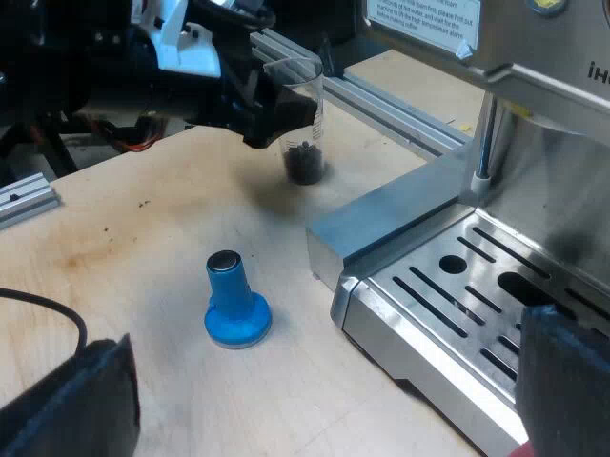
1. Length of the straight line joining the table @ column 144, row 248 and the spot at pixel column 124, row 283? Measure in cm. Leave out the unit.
4.4
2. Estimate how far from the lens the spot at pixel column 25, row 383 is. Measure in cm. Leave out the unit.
43.2
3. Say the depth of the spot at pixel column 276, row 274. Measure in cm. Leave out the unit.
49.6
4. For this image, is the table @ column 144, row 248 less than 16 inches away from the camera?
Nope
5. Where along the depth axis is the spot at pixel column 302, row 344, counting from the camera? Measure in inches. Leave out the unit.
17.3
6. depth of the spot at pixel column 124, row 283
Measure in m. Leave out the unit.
0.503
